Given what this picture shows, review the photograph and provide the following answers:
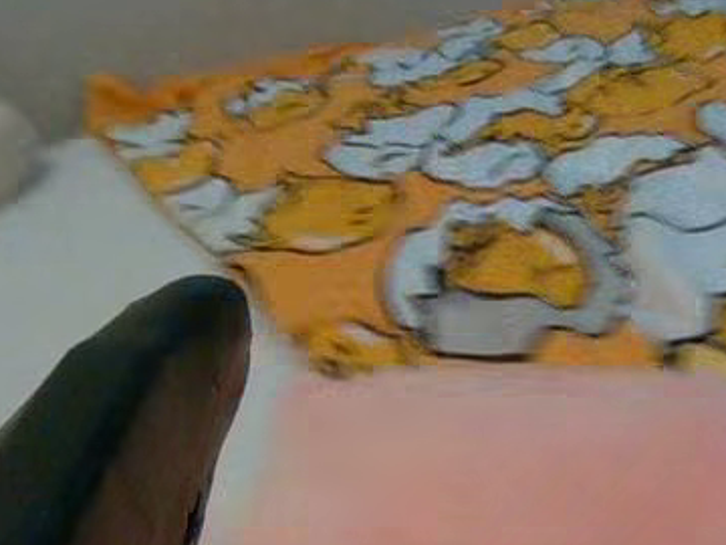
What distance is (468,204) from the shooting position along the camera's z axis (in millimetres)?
638

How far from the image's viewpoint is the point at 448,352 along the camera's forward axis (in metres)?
0.470

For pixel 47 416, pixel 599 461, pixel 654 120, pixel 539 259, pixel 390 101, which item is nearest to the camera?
pixel 47 416

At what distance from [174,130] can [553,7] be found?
587 mm

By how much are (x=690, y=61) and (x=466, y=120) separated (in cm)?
25.2

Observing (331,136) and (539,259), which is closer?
(539,259)

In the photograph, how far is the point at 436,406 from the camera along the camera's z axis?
0.256 metres

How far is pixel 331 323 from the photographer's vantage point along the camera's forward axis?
0.534 meters

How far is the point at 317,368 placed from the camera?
1.637 feet

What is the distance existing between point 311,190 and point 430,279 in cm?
22.3

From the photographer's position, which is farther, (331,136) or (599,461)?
(331,136)

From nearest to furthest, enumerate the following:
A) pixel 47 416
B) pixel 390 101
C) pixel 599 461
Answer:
pixel 47 416
pixel 599 461
pixel 390 101

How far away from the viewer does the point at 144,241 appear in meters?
0.748

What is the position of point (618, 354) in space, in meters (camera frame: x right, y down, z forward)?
(0.138, 0.044, 0.430)

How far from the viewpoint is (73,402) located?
7.2 cm

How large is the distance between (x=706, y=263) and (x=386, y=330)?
0.203 m

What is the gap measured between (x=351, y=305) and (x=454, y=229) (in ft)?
0.363

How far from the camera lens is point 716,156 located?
0.614m

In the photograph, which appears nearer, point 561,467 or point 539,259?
point 561,467

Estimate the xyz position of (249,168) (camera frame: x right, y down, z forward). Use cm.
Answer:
(-11.2, -10.4, 82.5)

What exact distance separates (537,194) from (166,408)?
1.882 ft

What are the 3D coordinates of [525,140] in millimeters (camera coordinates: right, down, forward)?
(150, -122, 736)

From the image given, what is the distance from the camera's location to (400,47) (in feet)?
3.740
